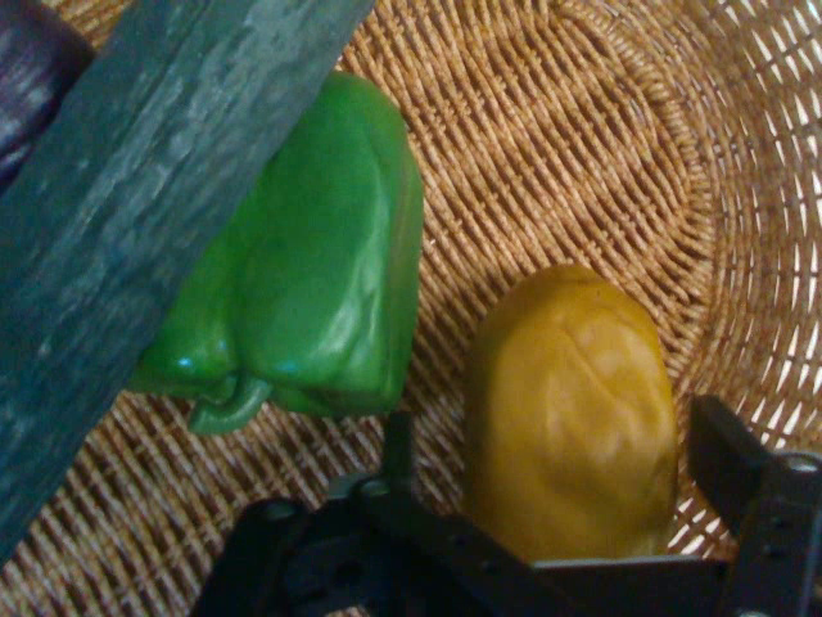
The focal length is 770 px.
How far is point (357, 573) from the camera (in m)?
0.132
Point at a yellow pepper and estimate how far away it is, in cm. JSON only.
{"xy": [572, 423], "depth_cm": 17.3}
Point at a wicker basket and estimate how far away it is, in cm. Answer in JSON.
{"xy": [635, 140], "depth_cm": 24.9}
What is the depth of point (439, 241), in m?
0.234
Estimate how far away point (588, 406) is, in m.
0.175
